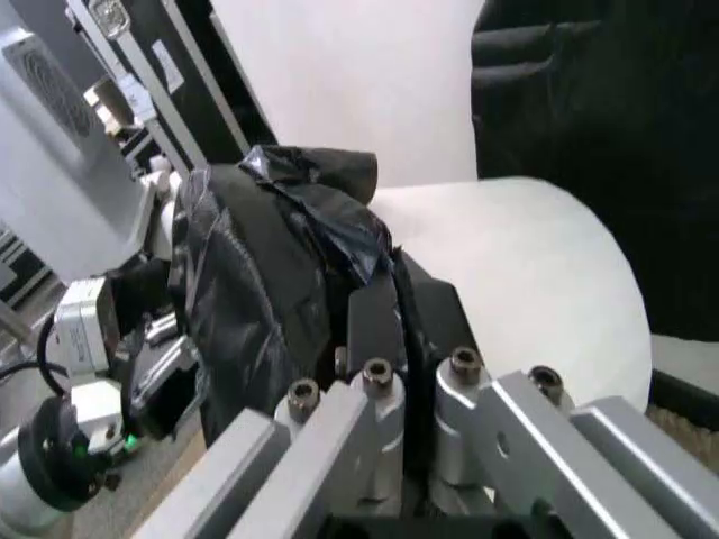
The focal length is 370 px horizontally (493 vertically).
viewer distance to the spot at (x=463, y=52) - 16.6in.
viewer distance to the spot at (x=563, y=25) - 11.4in.
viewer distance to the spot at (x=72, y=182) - 51.2in.
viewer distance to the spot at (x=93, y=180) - 56.2in.
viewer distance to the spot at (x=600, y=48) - 11.0in.
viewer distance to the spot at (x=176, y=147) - 44.4in.
